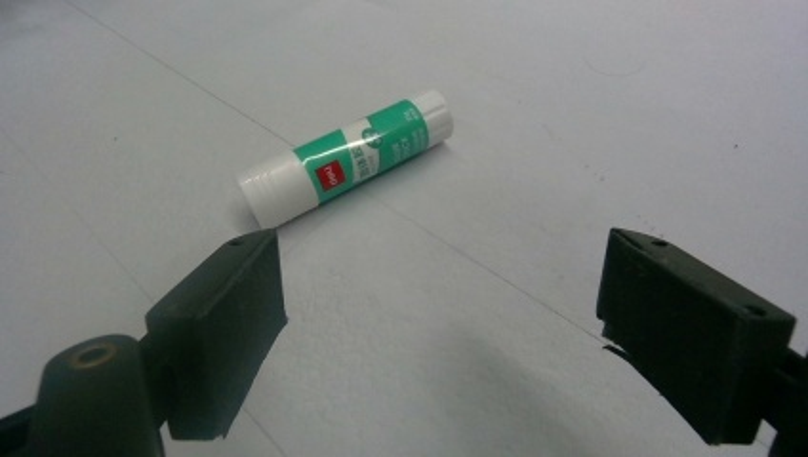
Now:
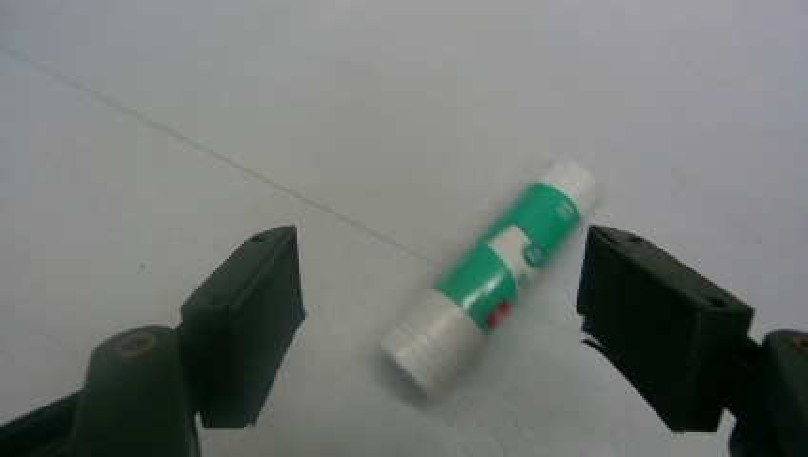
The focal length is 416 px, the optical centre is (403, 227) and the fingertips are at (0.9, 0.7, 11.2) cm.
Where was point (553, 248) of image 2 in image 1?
[396, 141]
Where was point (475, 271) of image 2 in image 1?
[322, 141]
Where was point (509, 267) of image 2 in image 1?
[349, 143]
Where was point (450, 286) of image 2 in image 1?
[301, 149]
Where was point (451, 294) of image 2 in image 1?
[298, 153]
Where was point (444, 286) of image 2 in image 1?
[298, 149]
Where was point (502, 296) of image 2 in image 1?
[334, 158]
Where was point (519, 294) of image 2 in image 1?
[354, 165]
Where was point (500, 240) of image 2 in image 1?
[350, 126]
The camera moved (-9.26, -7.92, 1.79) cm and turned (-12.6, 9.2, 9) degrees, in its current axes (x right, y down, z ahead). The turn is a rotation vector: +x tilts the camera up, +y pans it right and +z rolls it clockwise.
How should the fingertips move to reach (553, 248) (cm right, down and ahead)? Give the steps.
Match in image 1: (396, 141)
Lens distortion: small
Without the rotation = (396, 141) rotated by (12.6, -9.2, -9) degrees = (303, 45)
Shift in x = 303 - 553 = -250 px
Pixels from centre = 303 - 403 = -100 px
Depth = (focal length * move right - pixels from centre * move ahead) / shift = (416 * (-9.26) - (-100) * 1.79) / (-250) = (-3852.16 - (-179)) / (-250) = -3673.16 / (-250) = 14.7 cm
Right of the camera = (x - centre x) * depth / focal length = (553 - 403) * 14.7 / 416 = 5.3 cm
Down from the camera = (y - centre y) * depth / focal length = (248 - 227) * 14.7 / 416 = 0.7 cm
From the fingertips = (right, down, depth) - fingertips = (5.3, 0.7, 14.7) - (0.9, 0.7, 11.2) = (4.4, 0.0, 3.5) cm
Would the fingertips close on that exact spot? no
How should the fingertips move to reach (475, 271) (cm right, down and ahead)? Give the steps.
Match in image 1: (322, 141)
Lens distortion: small
Without the rotation = (322, 141) rotated by (12.6, -9.2, -9) degrees = (219, 54)
Shift in x = 219 - 475 = -256 px
Pixels from centre = 219 - 403 = -184 px
Depth = (focal length * move right - pixels from centre * move ahead) / shift = (416 * (-9.26) - (-184) * 1.79) / (-256) = (-3852.16 - (-329.36)) / (-256) = -3522.8 / (-256) = 13.8 cm
Right of the camera = (x - centre x) * depth / focal length = (475 - 403) * 13.8 / 416 = 2.4 cm
Down from the camera = (y - centre y) * depth / focal length = (271 - 227) * 13.8 / 416 = 1.5 cm
From the fingertips = (right, down, depth) - fingertips = (2.4, 1.5, 13.8) - (0.9, 0.7, 11.2) = (1.5, 0.8, 2.6) cm
Would the fingertips close on that exact spot? no
